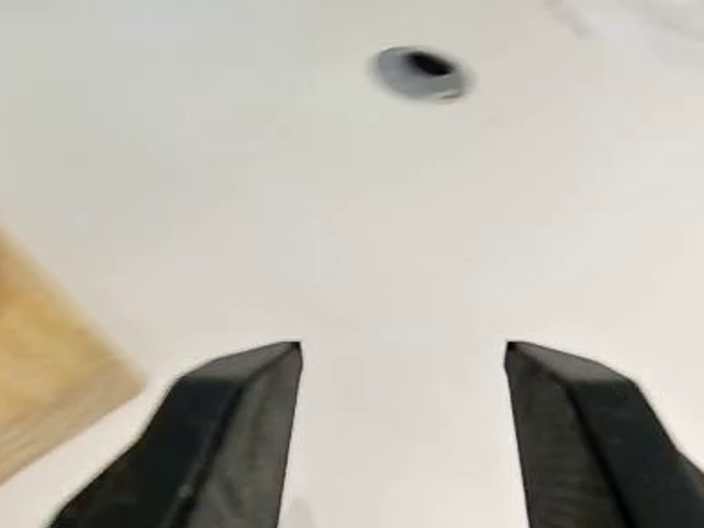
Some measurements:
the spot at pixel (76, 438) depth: 159 mm
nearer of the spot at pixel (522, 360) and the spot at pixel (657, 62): the spot at pixel (522, 360)
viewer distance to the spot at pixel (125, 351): 180 mm
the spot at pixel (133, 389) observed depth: 169 mm
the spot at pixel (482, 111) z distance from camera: 309 mm
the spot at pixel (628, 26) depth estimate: 412 mm
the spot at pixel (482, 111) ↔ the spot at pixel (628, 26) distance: 187 mm
